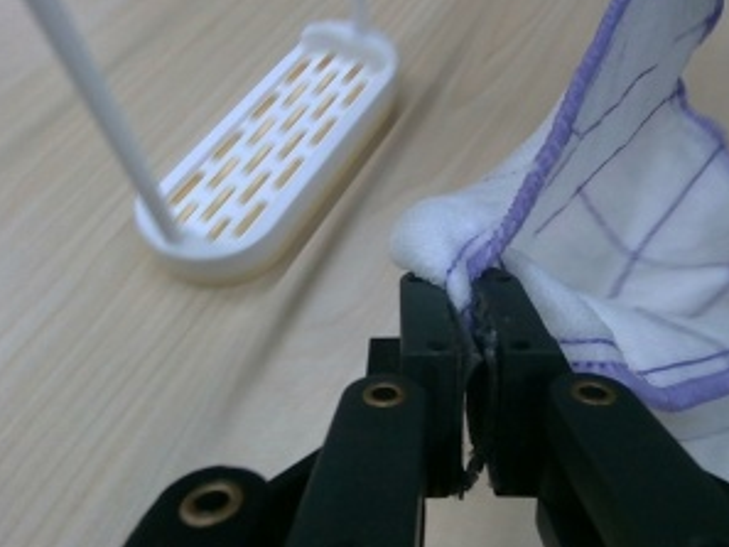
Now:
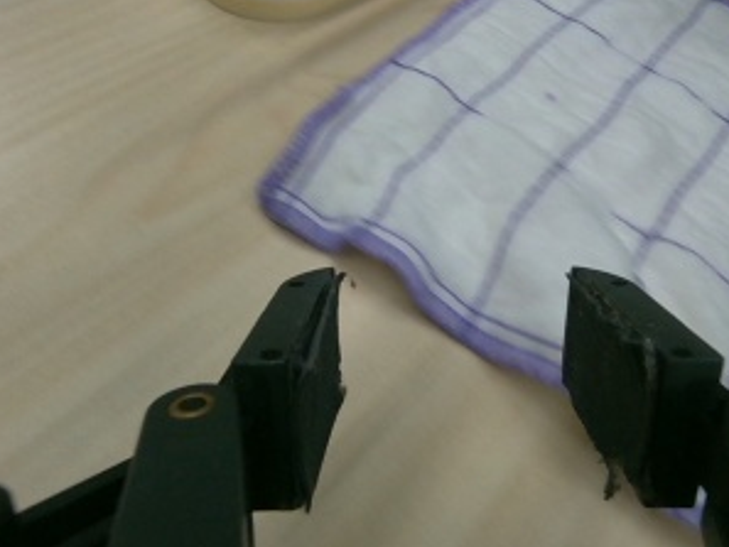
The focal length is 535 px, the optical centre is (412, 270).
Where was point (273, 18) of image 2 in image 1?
[246, 279]
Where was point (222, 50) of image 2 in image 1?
[214, 333]
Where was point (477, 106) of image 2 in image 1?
hidden
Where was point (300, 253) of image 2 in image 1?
hidden
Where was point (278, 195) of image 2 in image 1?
hidden
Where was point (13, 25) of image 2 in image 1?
[25, 383]
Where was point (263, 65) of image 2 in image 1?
[255, 335]
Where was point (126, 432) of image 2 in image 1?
out of view
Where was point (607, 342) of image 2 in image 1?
on the gripper
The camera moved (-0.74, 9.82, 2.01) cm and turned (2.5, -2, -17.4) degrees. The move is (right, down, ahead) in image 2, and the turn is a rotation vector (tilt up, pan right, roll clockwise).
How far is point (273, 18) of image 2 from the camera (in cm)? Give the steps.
In image 1: (246, 279)
Lens distortion: small
With the camera's turn undone = (246, 279) rotated by (-2.5, 2, 17.4) degrees = (267, 255)
Disparity in y = 255 - 18 = 237 px
Pixels from centre = 255 - 270 = -15 px
Depth = (focal length * move down - pixels from centre * move ahead) / disparity = (535 * 9.82 - (-15) * 2.01) / 237 = (5253.7 - (-30.15)) / 237 = 5283.85 / 237 = 22.3 cm
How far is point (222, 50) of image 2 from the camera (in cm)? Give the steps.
In image 1: (214, 333)
Lens distortion: small
With the camera's turn undone = (214, 333) rotated by (-2.5, 2, 17.4) degrees = (221, 297)
Disparity in y = 297 - 50 = 247 px
Pixels from centre = 297 - 270 = 27 px
Depth = (focal length * move down - pixels from centre * move ahead) / disparity = (535 * 9.82 - 27 * 2.01) / 247 = (5253.7 - 54.27) / 247 = 5199.43 / 247 = 21.1 cm
